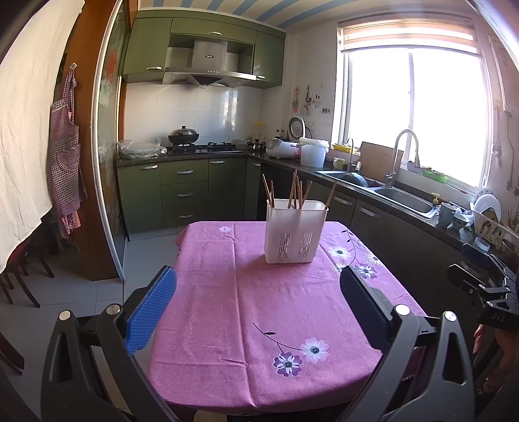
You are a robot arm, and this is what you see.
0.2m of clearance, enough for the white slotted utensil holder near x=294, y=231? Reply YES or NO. YES.
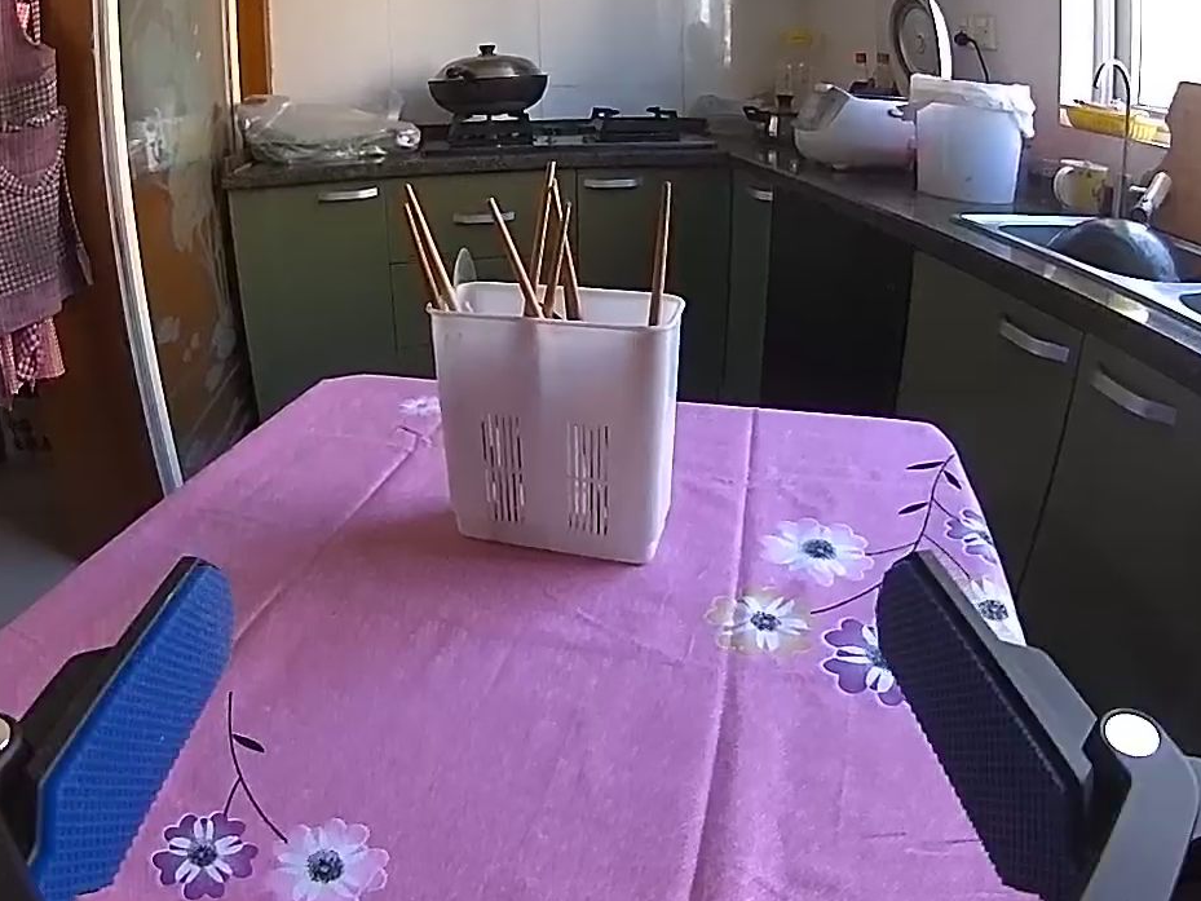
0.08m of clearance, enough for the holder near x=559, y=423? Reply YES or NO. NO.
